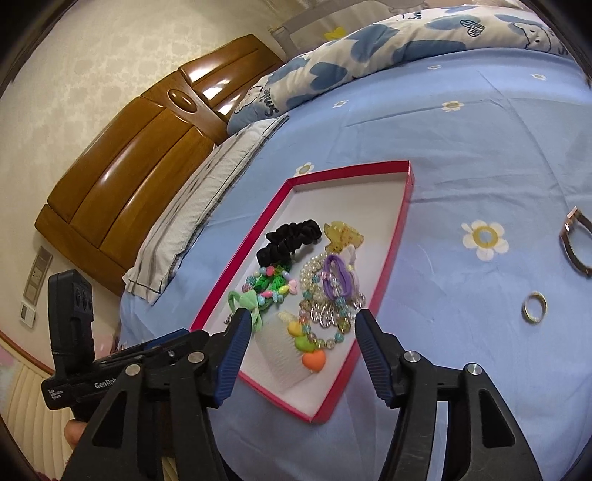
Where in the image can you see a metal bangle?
(577, 242)

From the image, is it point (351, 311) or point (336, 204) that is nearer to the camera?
point (351, 311)

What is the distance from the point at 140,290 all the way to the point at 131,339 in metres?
0.173

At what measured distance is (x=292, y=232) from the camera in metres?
0.289

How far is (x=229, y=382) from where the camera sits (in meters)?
0.076

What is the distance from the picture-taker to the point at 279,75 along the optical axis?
29.60 inches

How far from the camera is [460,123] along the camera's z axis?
24.8 centimetres

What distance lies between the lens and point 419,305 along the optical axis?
16.4 centimetres

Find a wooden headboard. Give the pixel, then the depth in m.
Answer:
(140, 155), 0.728 m

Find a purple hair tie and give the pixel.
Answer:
(339, 276)

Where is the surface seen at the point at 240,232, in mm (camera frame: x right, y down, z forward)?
(-113, -40, 412)

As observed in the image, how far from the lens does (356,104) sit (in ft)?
1.585

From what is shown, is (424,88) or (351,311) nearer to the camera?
(351,311)

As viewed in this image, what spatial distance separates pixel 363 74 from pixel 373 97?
280mm

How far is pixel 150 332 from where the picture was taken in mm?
390

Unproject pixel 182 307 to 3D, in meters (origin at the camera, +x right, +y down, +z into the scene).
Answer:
(-0.217, 0.098, 0.370)

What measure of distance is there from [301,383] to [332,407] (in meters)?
0.041

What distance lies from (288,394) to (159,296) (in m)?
0.440

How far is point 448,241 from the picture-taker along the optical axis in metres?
0.180

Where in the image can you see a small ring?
(534, 306)

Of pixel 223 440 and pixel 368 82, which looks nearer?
pixel 223 440
